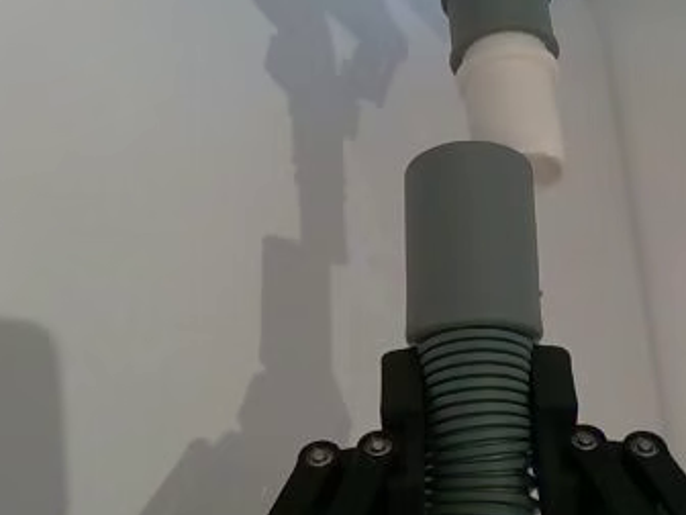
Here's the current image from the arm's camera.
What's the distance between the spot at pixel (229,1) and the spot at pixel (107,250)?
1) 11.5 centimeters 2) 31.8 centimeters 3) 19.1 centimeters
=> 1) 11.5 centimeters
What's the distance between the spot at pixel (25,174) and the spot at pixel (58,178)?
=> 0.8 centimeters
What's the distance between the spot at pixel (256,325) and the spot at pixel (360,354)?
1) 4.2 centimeters 2) 7.4 centimeters
=> 1) 4.2 centimeters
Measure how much further back the spot at pixel (360,354) is relative to the spot at pixel (107,250).
1) 8.2 centimeters 2) 5.7 centimeters 3) 3.9 centimeters
=> 2) 5.7 centimeters
